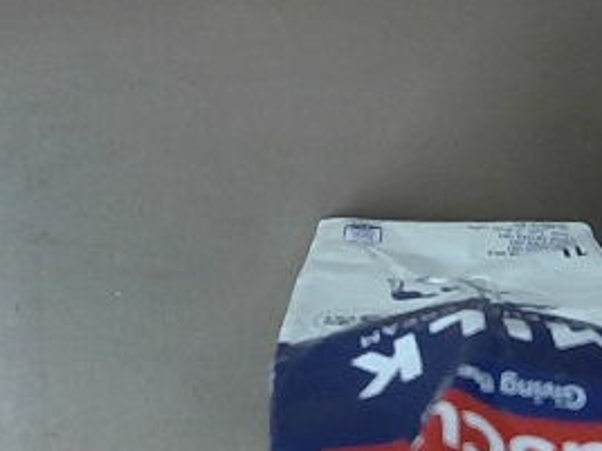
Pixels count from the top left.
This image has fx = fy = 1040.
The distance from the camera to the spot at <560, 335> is 0.15 meters.
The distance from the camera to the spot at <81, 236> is 0.29 meters.
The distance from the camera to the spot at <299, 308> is 0.20 meters.
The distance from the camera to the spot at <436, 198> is 0.28 meters.
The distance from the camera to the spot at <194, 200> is 0.29 meters.
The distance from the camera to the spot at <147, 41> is 0.28 meters.
